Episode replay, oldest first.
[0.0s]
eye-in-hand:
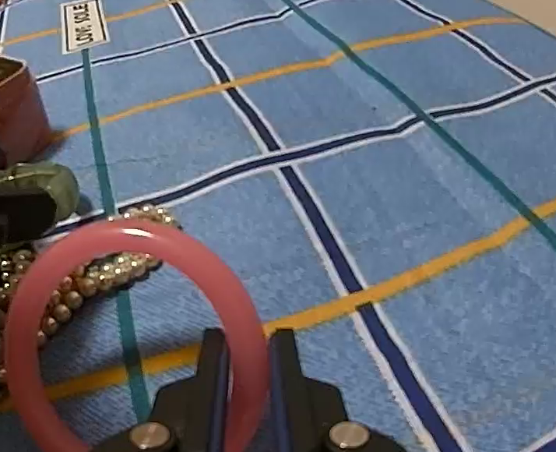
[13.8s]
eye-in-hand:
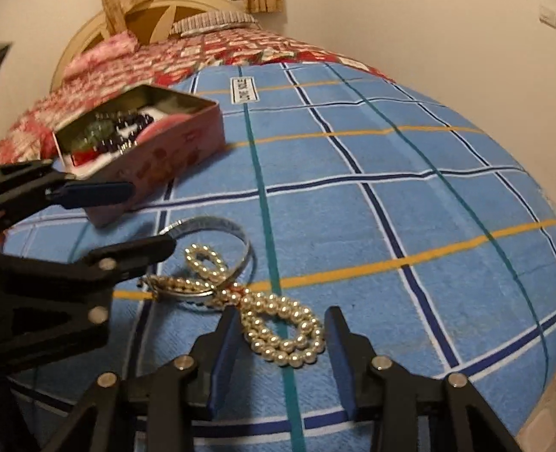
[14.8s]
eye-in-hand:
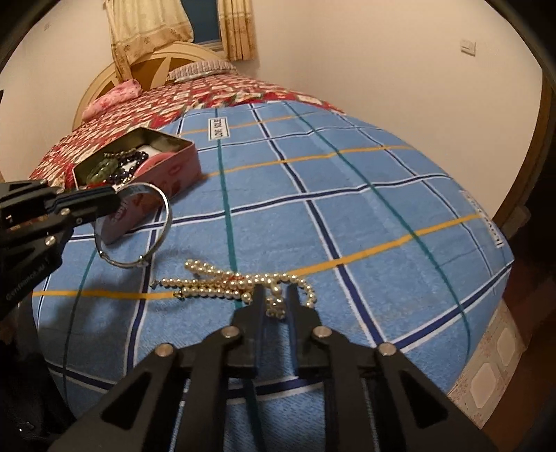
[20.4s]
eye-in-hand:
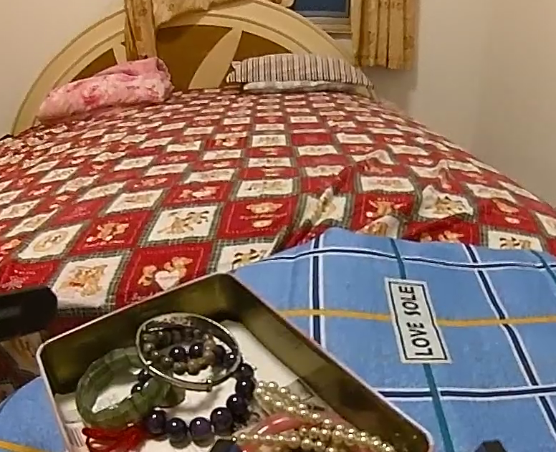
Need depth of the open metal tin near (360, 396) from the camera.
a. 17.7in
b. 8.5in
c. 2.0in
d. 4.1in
b

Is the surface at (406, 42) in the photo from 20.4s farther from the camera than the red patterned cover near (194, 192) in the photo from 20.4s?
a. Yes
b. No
a

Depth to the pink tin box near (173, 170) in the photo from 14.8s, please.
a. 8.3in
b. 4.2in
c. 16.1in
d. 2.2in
a

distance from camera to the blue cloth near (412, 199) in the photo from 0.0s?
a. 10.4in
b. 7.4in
b

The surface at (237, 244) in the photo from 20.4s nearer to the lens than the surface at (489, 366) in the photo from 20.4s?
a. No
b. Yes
a

